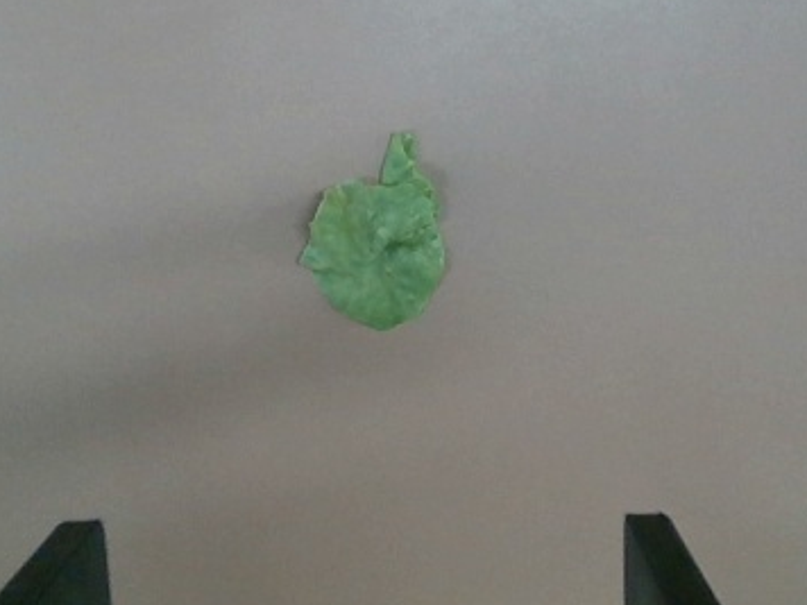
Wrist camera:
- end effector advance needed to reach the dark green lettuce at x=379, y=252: 44.9 centimeters
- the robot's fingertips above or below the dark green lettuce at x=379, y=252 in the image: below
